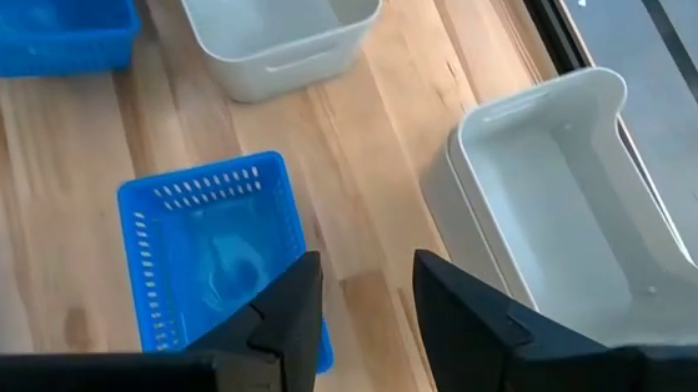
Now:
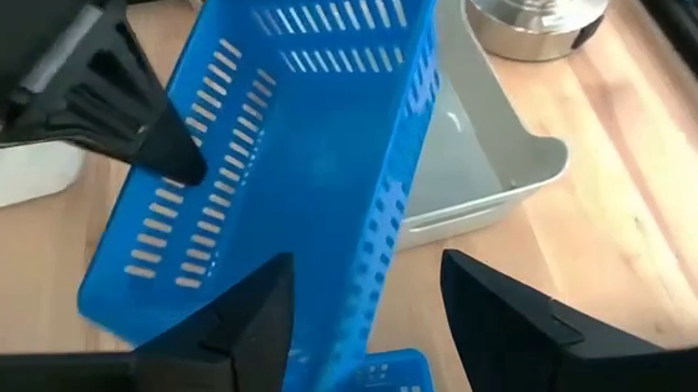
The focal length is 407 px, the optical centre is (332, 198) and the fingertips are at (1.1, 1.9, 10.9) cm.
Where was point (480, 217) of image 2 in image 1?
[327, 62]
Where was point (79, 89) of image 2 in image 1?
out of view
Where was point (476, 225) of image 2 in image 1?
[327, 72]
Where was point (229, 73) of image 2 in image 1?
out of view
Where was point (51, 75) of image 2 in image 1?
out of view
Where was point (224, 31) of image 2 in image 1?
out of view
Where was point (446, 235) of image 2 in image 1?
[303, 81]
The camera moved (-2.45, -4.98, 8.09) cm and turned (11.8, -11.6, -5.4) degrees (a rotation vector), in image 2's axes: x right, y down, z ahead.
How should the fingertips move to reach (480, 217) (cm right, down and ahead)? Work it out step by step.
Same point in image 1: (327, 62)
Lens distortion: small
Corrected for the turn = (327, 62) rotated by (-11.8, 11.6, 5.4) degrees = (418, 153)
Parallax in y = 153 - 217 = -64 px
Pixels from centre = 153 - 198 = -45 px
Depth = (focal length * move down - pixels from centre * move ahead) / parallax = (407 * (-4.98) - (-45) * 8.09) / (-64) = (-2026.86 - (-364.05)) / (-64) = -1662.81 / (-64) = 26.0 cm
Right of the camera = (x - centre x) * depth / focal length = (480 - 332) * 26.0 / 407 = 9.5 cm
Down from the camera = (y - centre y) * depth / focal length = (217 - 198) * 26.0 / 407 = 1.2 cm
From the fingertips = (right, down, depth) - fingertips = (9.5, 1.2, 26.0) - (1.1, 1.9, 10.9) = (8.4, -0.7, 15.1) cm
Between the fingers? no
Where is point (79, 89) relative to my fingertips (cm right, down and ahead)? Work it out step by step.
Same point in image 1: out of view, so can't triangulate
Depth by eye ~ 14.2 cm
Right of the camera = (x - centre x) * depth / focal length = (79 - 332) * 14.2 / 407 = -8.8 cm
Down from the camera = (y - centre y) * depth / focal length = (89 - 198) * 14.2 / 407 = -3.8 cm
From the fingertips = (right, down, depth) - fingertips = (-8.8, -3.8, 14.2) - (1.1, 1.9, 10.9) = (-9.9, -5.7, 3.3) cm
Between the fingers? no
